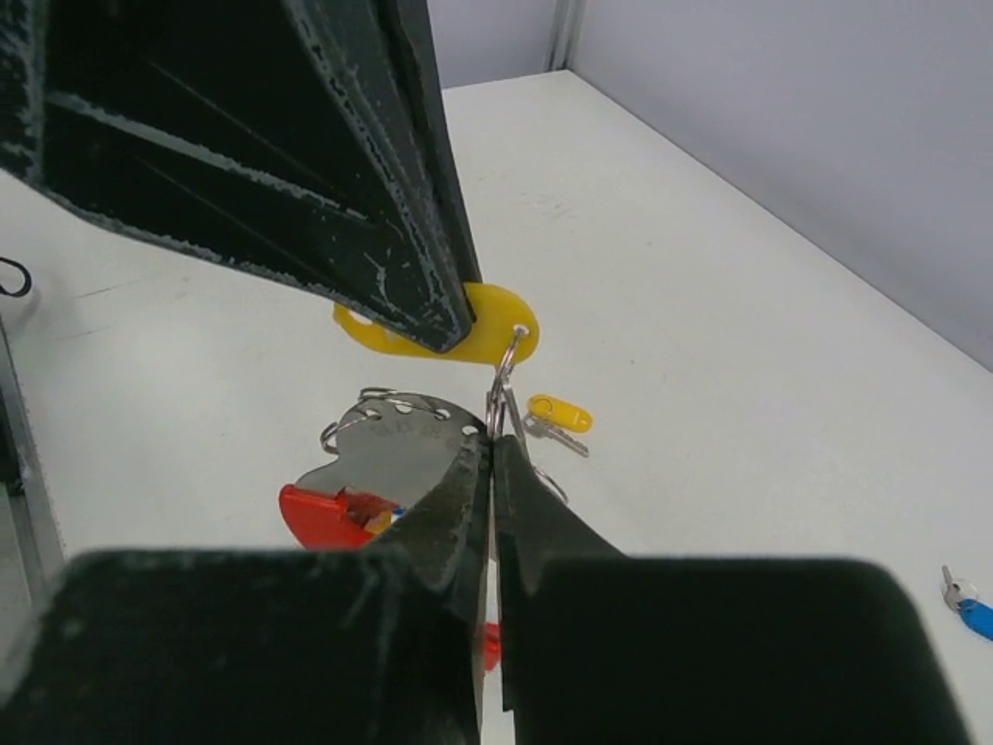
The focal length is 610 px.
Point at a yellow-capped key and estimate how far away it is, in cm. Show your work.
Position in the image: (550, 410)
Endpoints: (530, 402), (591, 424)
Apparent size = √((591 − 530)² + (424 − 402)²) = 65 px
True size ≈ 4.7 cm
Distance from the camera = focal length × true size ÷ apparent size = 610 × 4.7 ÷ 65 = 44.1 cm
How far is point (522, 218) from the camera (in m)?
0.595
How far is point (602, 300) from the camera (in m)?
0.532
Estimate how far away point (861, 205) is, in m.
0.614
